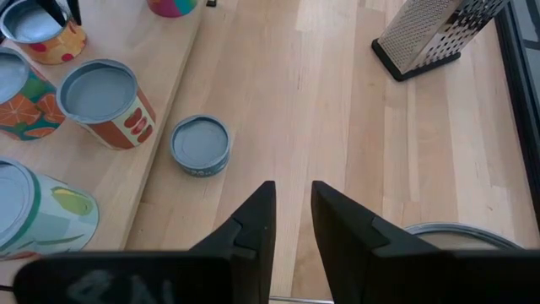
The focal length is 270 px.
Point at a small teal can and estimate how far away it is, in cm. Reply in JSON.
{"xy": [200, 145], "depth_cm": 30.0}
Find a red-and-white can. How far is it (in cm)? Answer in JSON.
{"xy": [106, 100], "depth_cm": 23.4}
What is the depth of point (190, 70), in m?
0.365
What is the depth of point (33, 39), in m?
0.276
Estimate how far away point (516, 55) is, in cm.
41.5
